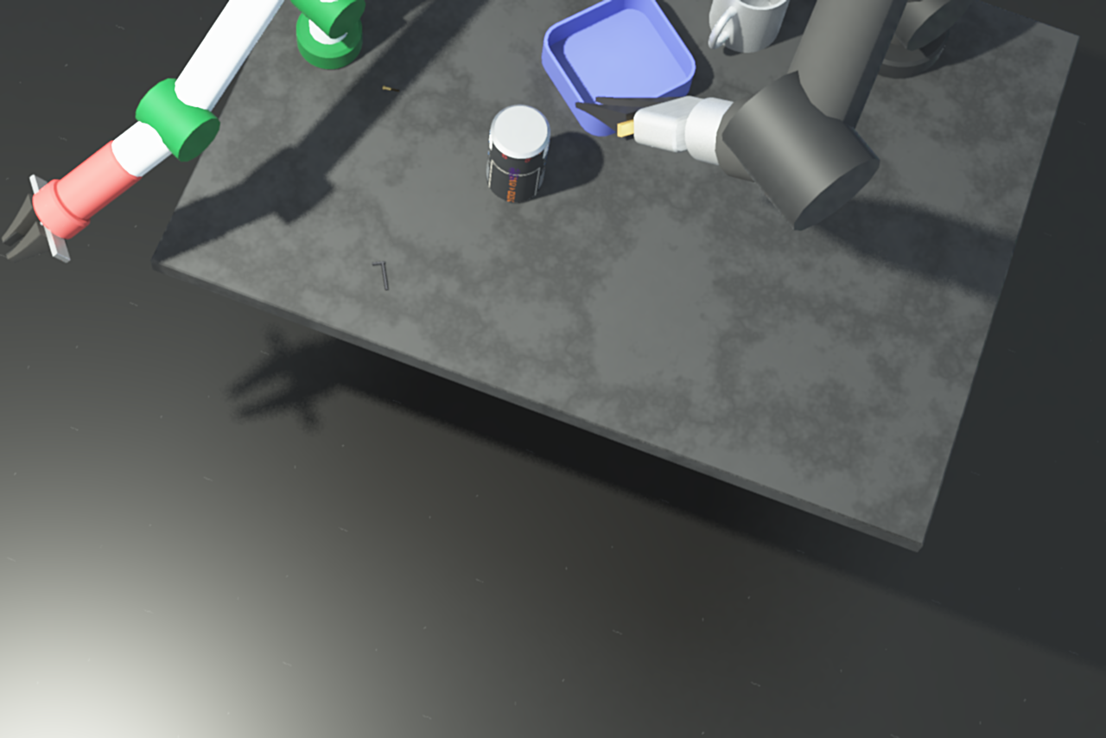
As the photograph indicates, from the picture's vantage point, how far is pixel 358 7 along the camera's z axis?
7.737ft

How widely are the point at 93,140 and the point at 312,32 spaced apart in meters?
0.765

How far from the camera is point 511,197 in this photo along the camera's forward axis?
2.379m

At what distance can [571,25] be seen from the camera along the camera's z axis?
2452 millimetres

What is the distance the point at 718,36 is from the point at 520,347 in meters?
0.436

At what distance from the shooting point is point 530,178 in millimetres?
2339

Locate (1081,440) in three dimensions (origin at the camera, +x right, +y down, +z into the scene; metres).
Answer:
(0.763, 0.103, 3.009)

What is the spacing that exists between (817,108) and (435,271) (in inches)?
25.52

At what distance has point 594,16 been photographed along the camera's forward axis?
2.466 m

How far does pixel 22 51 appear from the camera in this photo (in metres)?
3.102

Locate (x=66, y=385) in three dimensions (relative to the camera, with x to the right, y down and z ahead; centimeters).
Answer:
(-68.2, 2.4, 292.4)

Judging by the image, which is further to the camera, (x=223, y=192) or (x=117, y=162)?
(x=223, y=192)

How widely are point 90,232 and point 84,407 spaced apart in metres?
0.267

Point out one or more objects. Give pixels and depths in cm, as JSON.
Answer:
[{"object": "can", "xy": [518, 153], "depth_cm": 228.3}, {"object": "tray", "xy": [616, 56], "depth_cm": 246.9}]

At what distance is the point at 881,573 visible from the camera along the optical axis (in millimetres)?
2916

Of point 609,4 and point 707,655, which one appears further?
point 707,655

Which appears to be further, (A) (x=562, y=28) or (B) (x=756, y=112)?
(A) (x=562, y=28)

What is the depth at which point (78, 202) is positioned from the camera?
214.1 cm
